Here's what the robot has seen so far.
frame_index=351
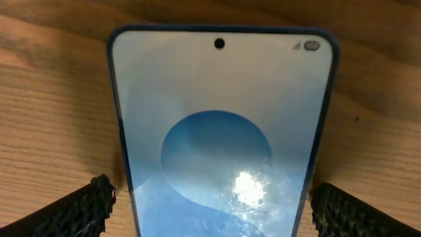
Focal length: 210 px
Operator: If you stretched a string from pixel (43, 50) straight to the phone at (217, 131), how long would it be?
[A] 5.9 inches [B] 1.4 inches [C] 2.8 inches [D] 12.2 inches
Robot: C
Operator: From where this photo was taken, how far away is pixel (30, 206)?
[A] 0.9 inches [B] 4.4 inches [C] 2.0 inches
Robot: B
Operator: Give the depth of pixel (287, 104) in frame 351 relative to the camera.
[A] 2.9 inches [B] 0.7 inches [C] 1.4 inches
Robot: A
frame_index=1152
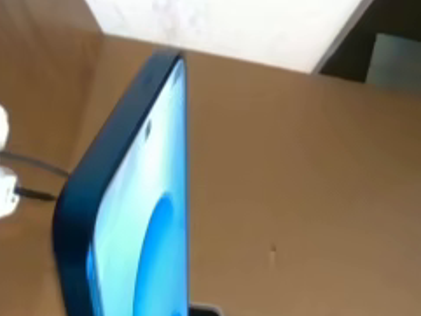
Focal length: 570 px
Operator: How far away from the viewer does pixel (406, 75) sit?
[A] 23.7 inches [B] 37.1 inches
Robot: B
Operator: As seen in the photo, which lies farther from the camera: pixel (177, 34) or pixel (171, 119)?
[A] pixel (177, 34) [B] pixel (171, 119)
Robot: A
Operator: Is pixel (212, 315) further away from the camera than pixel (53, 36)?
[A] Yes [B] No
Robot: B
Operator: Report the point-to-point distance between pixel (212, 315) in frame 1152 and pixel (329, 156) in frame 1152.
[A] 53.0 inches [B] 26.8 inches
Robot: B
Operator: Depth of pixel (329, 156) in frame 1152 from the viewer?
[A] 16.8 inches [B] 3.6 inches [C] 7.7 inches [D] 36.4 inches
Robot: D
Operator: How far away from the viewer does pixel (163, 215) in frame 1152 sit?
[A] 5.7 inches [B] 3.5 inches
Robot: A
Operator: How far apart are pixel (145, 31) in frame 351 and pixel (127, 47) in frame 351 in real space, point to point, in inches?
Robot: 0.3 inches
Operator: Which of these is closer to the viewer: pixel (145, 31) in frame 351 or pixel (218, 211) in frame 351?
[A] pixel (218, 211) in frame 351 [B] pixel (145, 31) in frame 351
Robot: B
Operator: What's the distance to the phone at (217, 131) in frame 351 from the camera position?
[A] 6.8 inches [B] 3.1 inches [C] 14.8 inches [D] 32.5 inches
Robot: B
